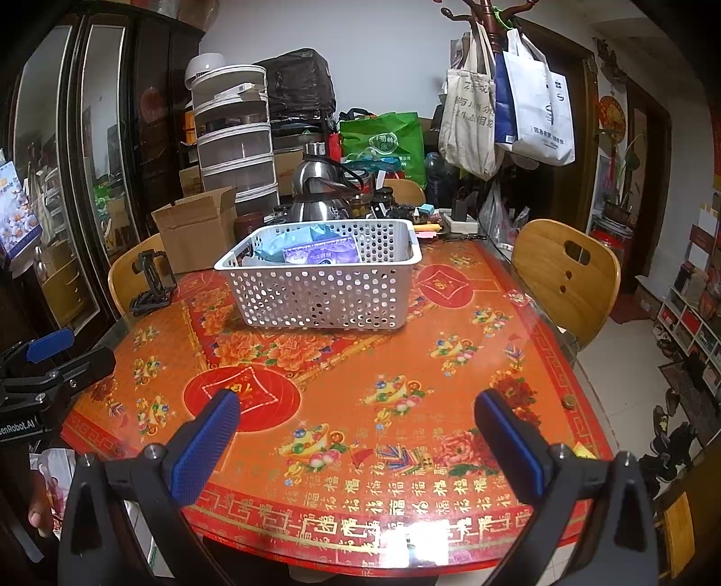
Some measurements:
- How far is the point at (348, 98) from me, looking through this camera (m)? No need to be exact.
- Roughly 1.20 m
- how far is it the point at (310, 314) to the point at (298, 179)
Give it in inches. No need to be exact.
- Roughly 15 in
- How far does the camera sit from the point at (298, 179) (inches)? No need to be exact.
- Roughly 24 in
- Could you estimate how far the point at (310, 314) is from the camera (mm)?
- Roughly 411 mm
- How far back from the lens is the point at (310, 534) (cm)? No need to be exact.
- Roughly 19 cm
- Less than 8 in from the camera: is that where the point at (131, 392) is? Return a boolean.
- False
